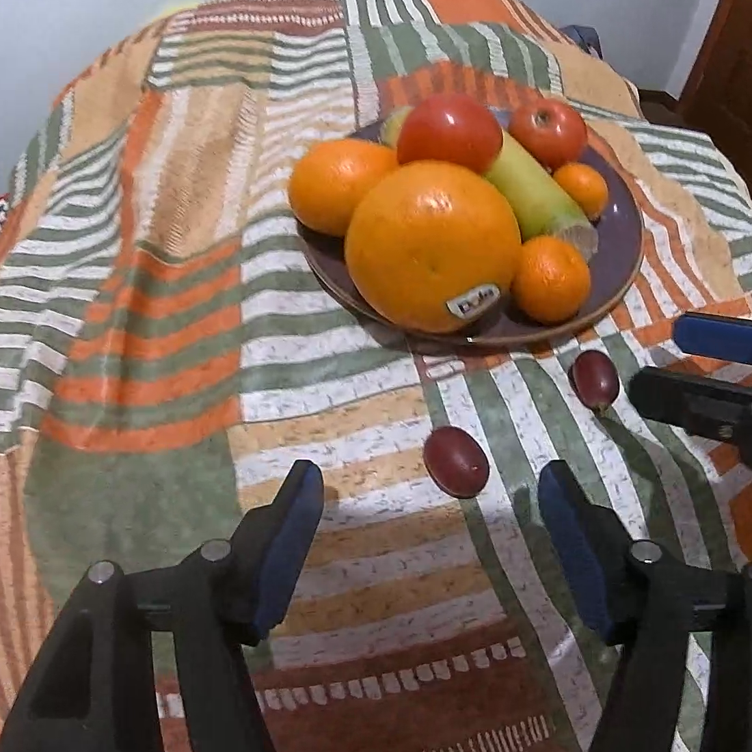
Query: Give a pixel on a smaller orange, and its distance along the optical axis in millimetres. Not visible? Then just say skip.
Result: (338, 186), 167 mm
Query: Is a large orange in the frame? Answer yes or no.
Result: yes
Query: Does the photo show a dark purple plate? Answer yes or no.
Result: yes
Query: Point to a dark red grape, then give the depth in millimetres. Not visible? Then just say skip.
Result: (456, 461), 143 mm
